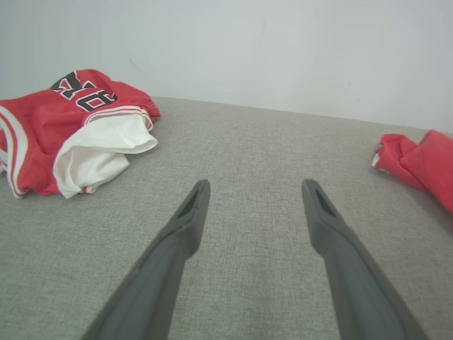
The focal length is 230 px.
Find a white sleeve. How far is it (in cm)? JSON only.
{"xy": [90, 162], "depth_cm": 21.5}
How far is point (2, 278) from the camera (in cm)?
15.5
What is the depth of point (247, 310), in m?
0.157
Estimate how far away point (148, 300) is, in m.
0.058
